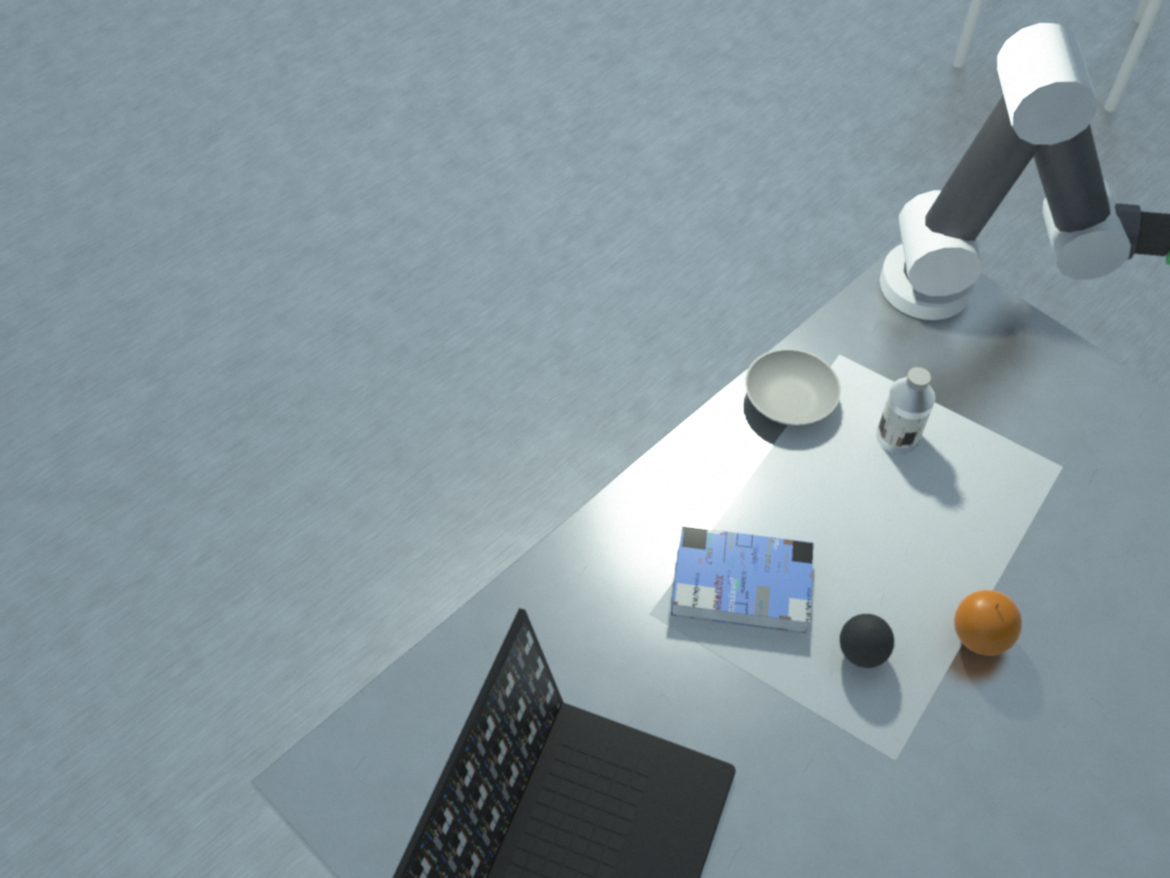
The estimated depth of the book located at (x=743, y=579) from the camera is 173 cm.
The ball located at (x=867, y=640) and the bowl located at (x=793, y=386) differ in depth, and the closer of them is the ball.
Comparing the bottle located at (x=906, y=413) and the spot at (x=405, y=509), the smaller distance from the camera belongs to the bottle located at (x=906, y=413).
Relative to the camera, the spot at (x=484, y=783) sits at a depth of 147 cm.
